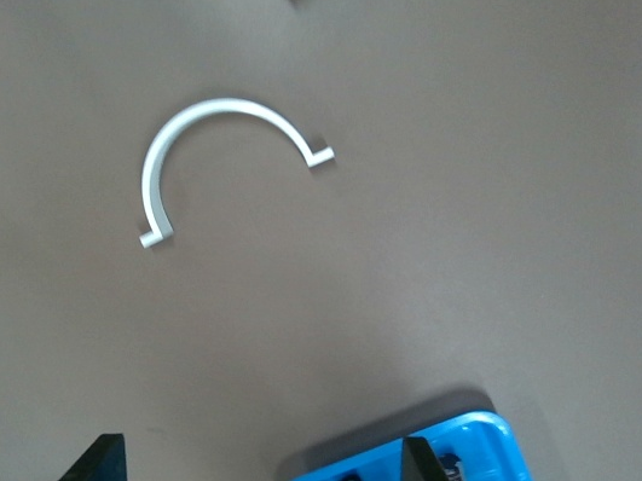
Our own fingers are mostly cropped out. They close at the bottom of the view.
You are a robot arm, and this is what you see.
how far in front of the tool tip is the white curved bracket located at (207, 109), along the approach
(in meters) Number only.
0.263
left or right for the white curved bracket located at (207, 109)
left
